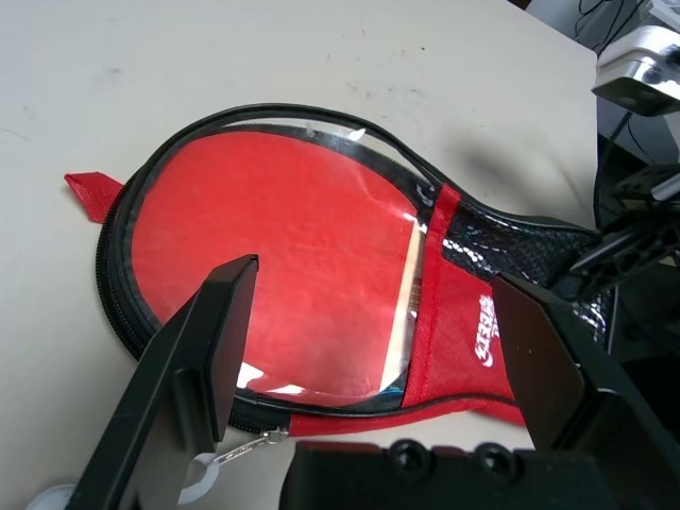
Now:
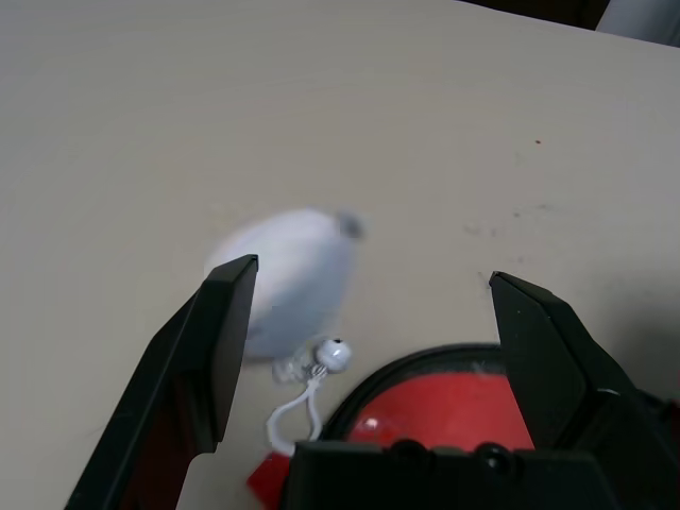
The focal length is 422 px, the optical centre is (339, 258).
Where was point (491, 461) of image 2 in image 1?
on the gripper
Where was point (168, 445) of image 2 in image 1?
on the gripper
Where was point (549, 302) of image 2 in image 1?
on the gripper
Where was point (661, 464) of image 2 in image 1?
on the gripper
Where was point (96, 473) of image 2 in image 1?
on the gripper
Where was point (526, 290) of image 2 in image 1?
on the gripper
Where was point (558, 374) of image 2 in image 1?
on the gripper
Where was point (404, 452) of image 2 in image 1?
on the gripper
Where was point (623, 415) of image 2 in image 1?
on the gripper
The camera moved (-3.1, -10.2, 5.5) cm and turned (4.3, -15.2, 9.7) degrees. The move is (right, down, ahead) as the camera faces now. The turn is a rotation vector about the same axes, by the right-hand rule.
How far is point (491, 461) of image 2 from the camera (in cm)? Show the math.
Match in image 1: it moves with the camera, so can't triangulate
Estimated depth ≈ 6.1 cm
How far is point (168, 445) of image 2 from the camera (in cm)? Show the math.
Match in image 1: it moves with the camera, so can't triangulate
Estimated depth ≈ 7.4 cm
